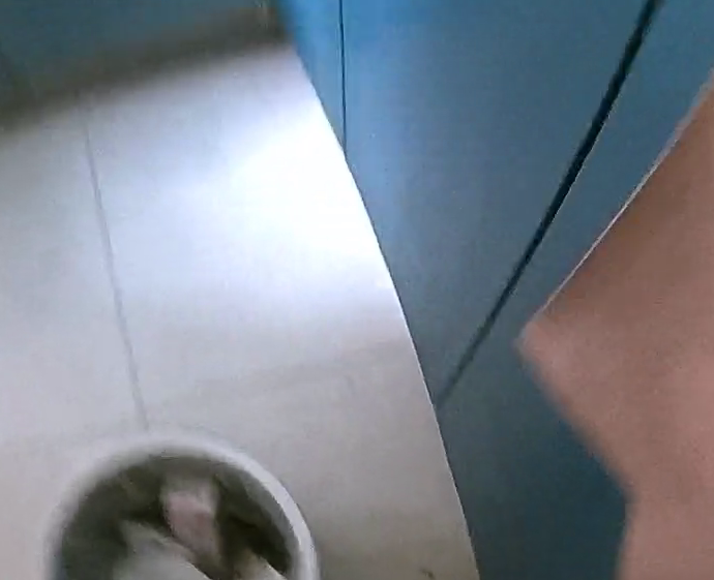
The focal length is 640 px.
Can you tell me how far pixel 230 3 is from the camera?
91.9 centimetres

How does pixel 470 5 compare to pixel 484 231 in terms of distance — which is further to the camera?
pixel 484 231

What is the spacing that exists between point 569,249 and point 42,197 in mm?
846

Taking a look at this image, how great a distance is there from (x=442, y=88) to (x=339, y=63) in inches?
11.67

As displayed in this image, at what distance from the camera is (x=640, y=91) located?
0.639 feet

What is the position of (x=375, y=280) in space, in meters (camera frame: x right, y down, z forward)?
(0.024, -0.013, 0.848)

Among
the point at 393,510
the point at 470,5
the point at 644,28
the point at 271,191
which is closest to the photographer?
the point at 644,28

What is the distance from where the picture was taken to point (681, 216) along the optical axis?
16.9 centimetres

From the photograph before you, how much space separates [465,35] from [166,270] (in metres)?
0.623

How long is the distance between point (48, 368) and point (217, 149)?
404mm

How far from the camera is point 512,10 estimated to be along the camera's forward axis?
0.263 meters

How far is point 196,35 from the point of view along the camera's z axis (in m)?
0.961

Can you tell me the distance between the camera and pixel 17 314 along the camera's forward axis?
0.822 metres

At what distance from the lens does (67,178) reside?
0.915m

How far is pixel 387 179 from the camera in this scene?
2.095 feet

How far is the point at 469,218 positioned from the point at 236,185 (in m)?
0.545

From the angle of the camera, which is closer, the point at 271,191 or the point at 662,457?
the point at 662,457

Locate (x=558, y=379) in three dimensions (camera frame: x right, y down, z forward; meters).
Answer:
(0.087, 0.034, 0.263)

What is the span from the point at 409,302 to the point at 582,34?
504 millimetres

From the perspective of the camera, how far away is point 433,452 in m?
0.764

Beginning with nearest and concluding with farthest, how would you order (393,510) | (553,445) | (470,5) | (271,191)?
1. (470,5)
2. (553,445)
3. (393,510)
4. (271,191)

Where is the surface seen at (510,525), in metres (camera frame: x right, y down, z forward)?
(0.131, 0.181, 0.487)
